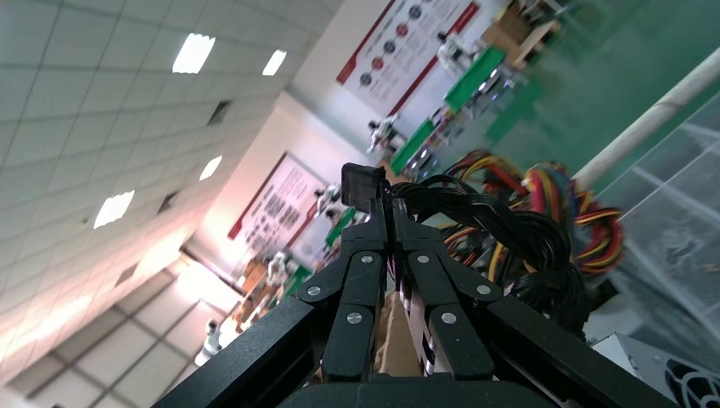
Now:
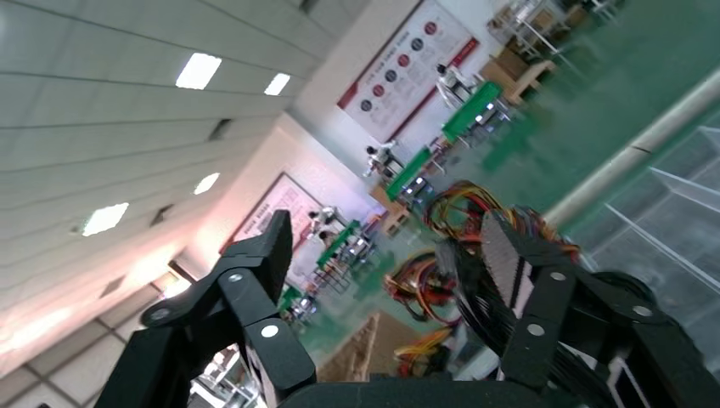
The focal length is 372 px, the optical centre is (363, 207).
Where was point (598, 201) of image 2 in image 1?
[623, 164]
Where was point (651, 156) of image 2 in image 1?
[681, 112]
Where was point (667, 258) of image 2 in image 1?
[704, 221]
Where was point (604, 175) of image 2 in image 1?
[630, 136]
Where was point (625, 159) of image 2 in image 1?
[651, 117]
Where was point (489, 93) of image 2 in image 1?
[492, 60]
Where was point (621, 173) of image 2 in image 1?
[648, 133]
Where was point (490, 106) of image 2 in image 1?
[493, 73]
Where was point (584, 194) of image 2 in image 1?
[607, 157]
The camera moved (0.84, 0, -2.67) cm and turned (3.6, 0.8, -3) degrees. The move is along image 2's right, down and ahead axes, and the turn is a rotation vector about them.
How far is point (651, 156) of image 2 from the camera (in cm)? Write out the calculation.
Same point in image 1: (681, 112)
Lens distortion: small
Without the rotation = (681, 112) rotated by (-3.6, -0.8, 3) degrees = (672, 154)
Parallax in x = 672 - 651 = 21 px
Pixels from centre = 672 - 363 = 309 px
Depth = (focal length × move right - pixels from centre × move ahead) / parallax = (372 × 0.84 - 309 × (-2.67)) / 21 = (312.48 - (-825.03)) / 21 = 1137.51 / 21 = 54.2 cm
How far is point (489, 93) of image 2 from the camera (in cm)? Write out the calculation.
Same point in image 1: (492, 60)
Lens distortion: small
Without the rotation = (492, 60) rotated by (-3.6, -0.8, 3) degrees = (490, 94)
Parallax in x = 490 - 489 = 1 px, too small to triangulate
Depth ≈ 672.0 cm
